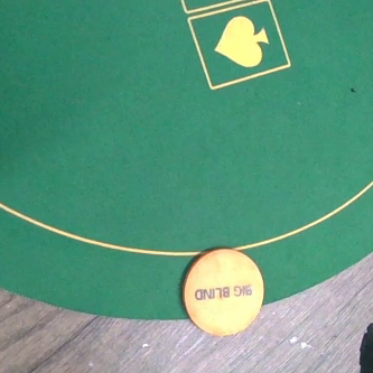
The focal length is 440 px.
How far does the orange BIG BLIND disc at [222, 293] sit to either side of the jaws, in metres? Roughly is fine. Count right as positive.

+0.03

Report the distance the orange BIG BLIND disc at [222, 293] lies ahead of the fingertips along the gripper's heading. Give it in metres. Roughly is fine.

0.13

